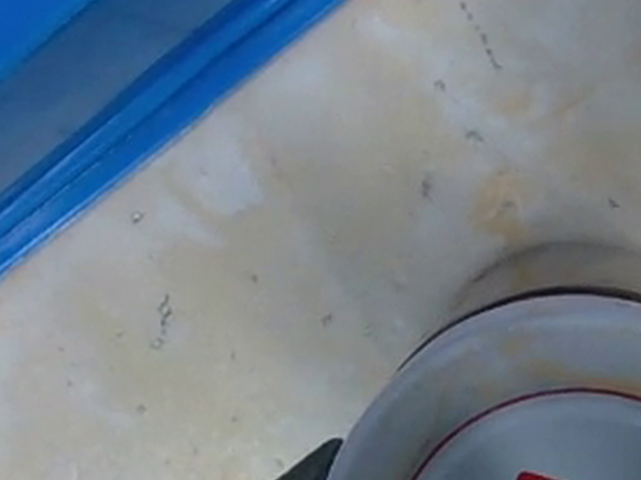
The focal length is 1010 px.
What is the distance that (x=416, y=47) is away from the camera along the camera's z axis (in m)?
0.20

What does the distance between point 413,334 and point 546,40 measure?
6.5 cm

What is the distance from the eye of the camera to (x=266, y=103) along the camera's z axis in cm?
21.3

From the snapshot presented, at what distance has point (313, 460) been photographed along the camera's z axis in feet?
0.44

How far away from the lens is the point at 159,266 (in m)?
0.22

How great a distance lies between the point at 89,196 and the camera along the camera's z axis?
8.61 inches

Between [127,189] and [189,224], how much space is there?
0.047ft

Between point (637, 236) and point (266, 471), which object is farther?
point (266, 471)

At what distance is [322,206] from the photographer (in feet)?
0.69

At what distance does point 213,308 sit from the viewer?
0.719 ft

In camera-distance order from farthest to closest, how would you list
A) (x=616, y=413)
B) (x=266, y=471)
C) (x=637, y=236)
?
1. (x=266, y=471)
2. (x=637, y=236)
3. (x=616, y=413)

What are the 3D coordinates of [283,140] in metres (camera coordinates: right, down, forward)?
(-0.006, -0.019, 0.213)

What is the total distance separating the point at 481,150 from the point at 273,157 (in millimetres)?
42

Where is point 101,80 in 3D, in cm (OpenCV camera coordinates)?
(-3.3, -2.5, 17.7)

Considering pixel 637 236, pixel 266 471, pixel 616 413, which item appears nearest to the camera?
pixel 616 413

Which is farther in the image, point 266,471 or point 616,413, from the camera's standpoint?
point 266,471

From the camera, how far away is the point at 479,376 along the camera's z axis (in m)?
0.11

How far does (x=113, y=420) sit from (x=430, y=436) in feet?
0.42

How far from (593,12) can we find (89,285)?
11.7 centimetres

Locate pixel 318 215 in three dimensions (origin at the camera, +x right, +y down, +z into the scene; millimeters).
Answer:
(1, -5, 212)

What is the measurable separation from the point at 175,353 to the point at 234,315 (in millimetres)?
15

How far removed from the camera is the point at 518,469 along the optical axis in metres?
0.11
